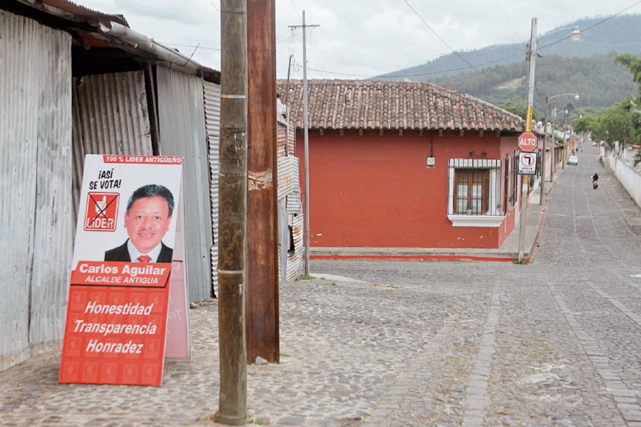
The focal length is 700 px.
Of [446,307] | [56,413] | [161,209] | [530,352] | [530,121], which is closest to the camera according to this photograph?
[56,413]

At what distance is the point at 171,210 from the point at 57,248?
1.38m

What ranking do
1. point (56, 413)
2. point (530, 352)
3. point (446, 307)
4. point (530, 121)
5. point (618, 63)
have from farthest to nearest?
point (618, 63)
point (530, 121)
point (446, 307)
point (530, 352)
point (56, 413)

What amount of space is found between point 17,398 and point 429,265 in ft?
51.8

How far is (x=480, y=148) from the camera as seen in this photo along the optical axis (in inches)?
841

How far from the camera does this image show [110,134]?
315 inches

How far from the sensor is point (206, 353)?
21.0 feet

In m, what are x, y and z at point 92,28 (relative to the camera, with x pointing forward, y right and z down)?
(6.10, -2.00, -1.62)

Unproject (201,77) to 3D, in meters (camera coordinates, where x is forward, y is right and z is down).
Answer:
(9.42, -1.61, -1.85)

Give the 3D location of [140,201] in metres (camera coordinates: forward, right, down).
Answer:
(5.52, -1.43, -0.10)

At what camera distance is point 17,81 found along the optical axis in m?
5.64

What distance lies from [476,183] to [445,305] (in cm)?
1105

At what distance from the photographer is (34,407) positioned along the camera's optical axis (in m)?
4.69

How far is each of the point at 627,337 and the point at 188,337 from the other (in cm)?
548

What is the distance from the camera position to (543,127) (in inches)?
1571

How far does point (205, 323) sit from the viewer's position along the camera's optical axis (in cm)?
775

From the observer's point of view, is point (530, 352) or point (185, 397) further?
point (530, 352)

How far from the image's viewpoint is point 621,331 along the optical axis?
29.0ft

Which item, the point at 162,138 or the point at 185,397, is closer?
the point at 185,397

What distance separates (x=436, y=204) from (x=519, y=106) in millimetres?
53733

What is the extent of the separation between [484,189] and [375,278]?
23.7ft

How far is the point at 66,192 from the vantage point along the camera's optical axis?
6328 mm
